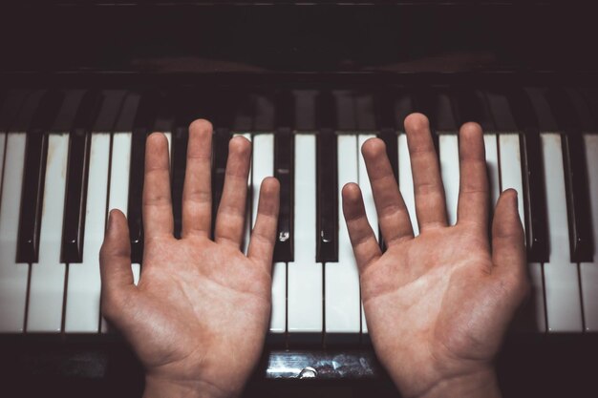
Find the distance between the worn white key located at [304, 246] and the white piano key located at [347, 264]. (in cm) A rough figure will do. 3cm
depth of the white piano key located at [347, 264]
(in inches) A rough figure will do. 21in
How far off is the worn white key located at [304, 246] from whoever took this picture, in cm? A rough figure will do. 54cm
